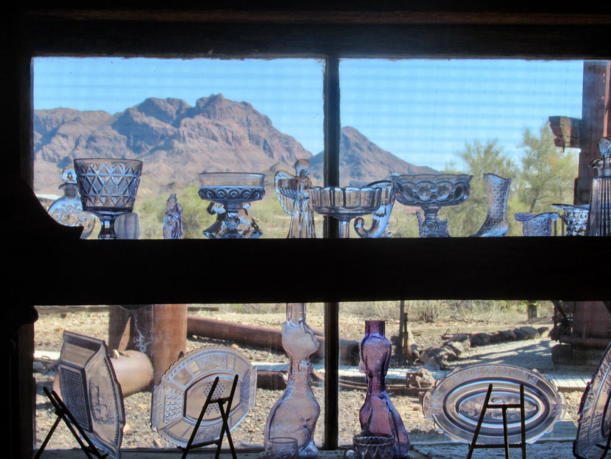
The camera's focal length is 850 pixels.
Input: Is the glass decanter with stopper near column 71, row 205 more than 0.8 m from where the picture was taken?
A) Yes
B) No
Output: A
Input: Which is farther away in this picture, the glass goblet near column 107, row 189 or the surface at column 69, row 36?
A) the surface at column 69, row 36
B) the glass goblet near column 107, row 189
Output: A
